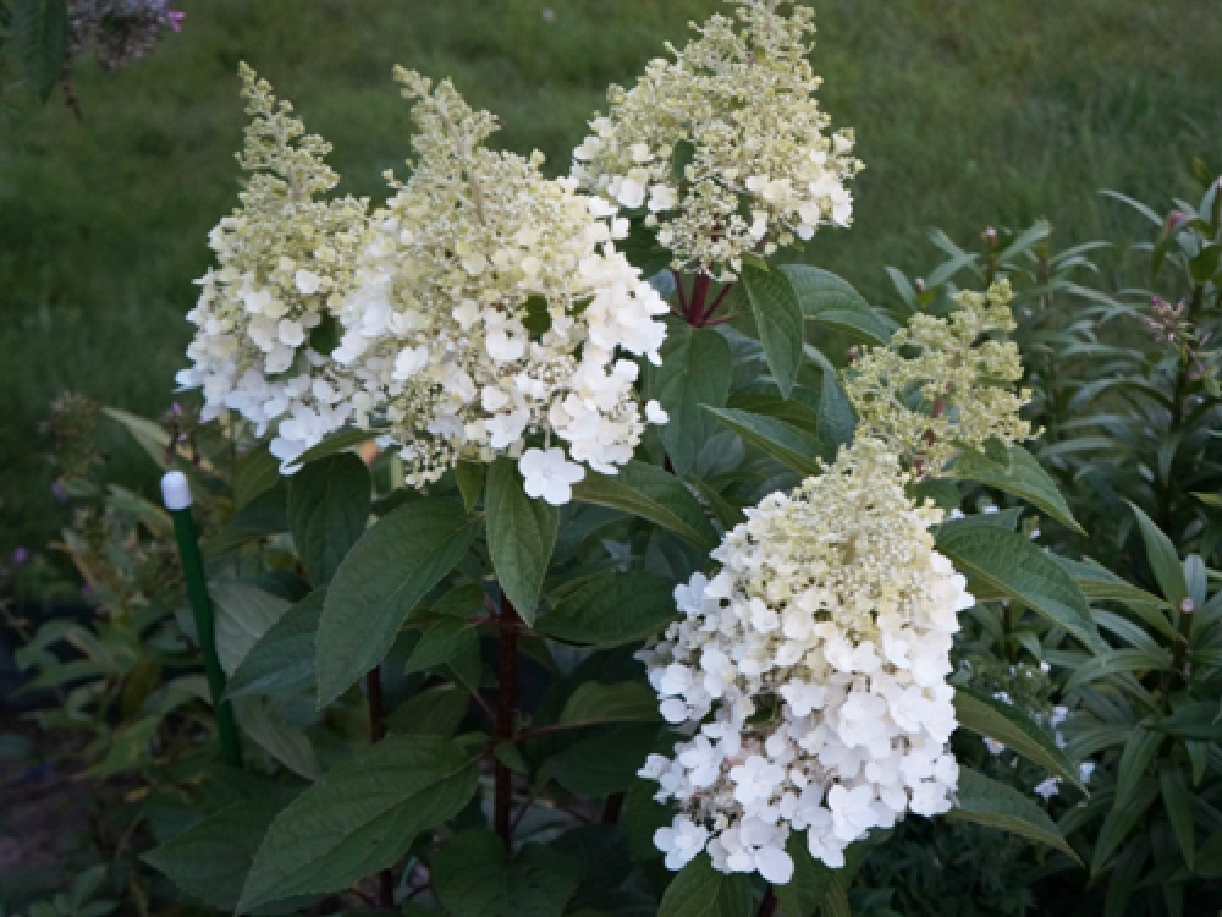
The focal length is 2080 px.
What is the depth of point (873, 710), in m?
0.898
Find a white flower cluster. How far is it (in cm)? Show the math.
Position in the image: (812, 676)
Endpoints: (739, 871), (885, 451)
Apparent span = √((885 − 739)² + (871 − 451)²) = 445 px
Physical span ≈ 19.6 cm
Depth = focal length × physical span ÷ apparent span = 2080 × 19.6 ÷ 445 = 91.6 cm
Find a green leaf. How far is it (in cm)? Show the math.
Position in the image: (384, 588)
Endpoints: (318, 703), (448, 500)
Apparent span = √((448 − 318)² + (703 − 500)²) = 241 px
Physical span ≈ 11.4 cm
Depth = focal length × physical span ÷ apparent span = 2080 × 11.4 ÷ 241 = 98.4 cm
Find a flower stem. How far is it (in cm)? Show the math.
Position in the image: (504, 717)
Endpoints: (507, 597), (507, 847)
Apparent span = 847 − 597 = 250 px
Physical span ≈ 13.2 cm
Depth = focal length × physical span ÷ apparent span = 2080 × 13.2 ÷ 250 = 109.8 cm
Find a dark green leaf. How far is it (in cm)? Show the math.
Position in the image: (360, 817)
Endpoints: (243, 891), (463, 754)
Apparent span = √((463 − 243)² + (891 − 754)²) = 259 px
Physical span ≈ 12.9 cm
Depth = focal length × physical span ÷ apparent span = 2080 × 12.9 ÷ 259 = 103.6 cm
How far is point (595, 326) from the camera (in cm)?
96.1
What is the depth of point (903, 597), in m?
0.909
